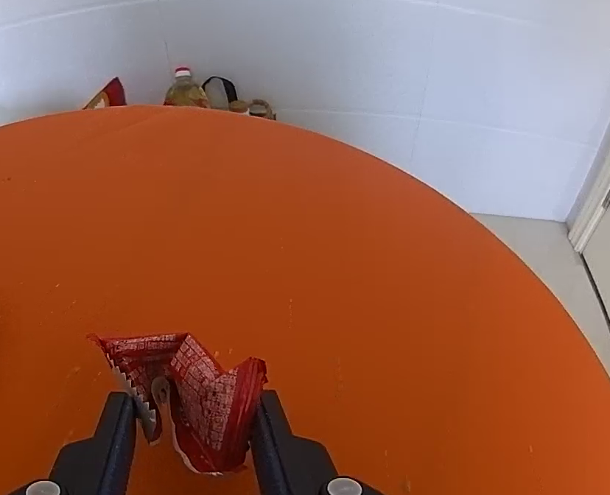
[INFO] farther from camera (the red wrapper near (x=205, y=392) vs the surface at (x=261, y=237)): surface at (x=261, y=237)
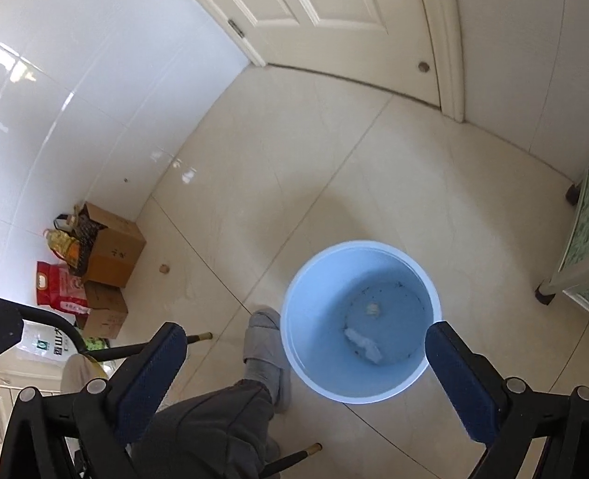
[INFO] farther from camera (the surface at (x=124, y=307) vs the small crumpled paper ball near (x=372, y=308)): surface at (x=124, y=307)
